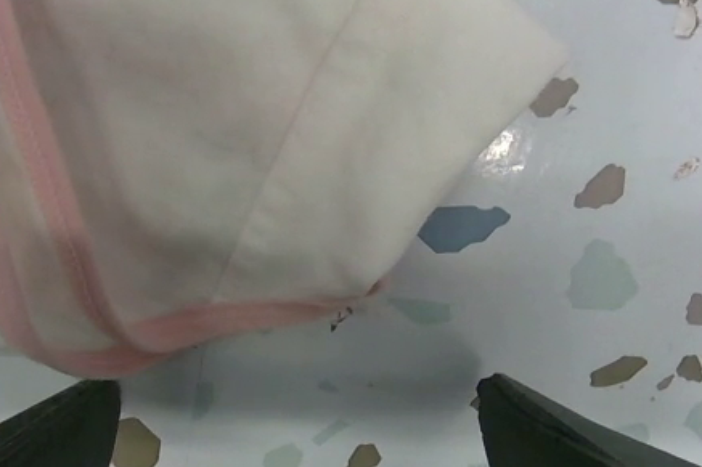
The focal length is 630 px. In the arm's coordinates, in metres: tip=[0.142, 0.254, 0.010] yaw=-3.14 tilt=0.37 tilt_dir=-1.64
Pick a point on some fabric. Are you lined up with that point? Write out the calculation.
Fabric: at (97, 146)
Spot straight below the gripper: (294, 379)
Gap right in the image ~ -0.036 m
Gap up in the image ~ 0.058 m
Image right, in the arm's axes = (cos(yaw), sin(yaw)) = (cos(-3.14), sin(-3.14)) = (-1.000, -0.002)
Image up, in the arm's axes = (-sin(yaw), cos(yaw)) = (0.002, -1.000)
Move = gap right * image right + gap up * image up = -0.036 * (-1.000, -0.002) + 0.058 * (0.002, -1.000) = (0.036, -0.058) m
Target = tip + move = (0.142, 0.254) + (0.036, -0.058) = (0.178, 0.196) m
Length of the move = sqrt(0.036**2 + (-0.058)**2) = 0.068 m
Lined up (within 0.02 m)? 0.068 >= 0.02, so no
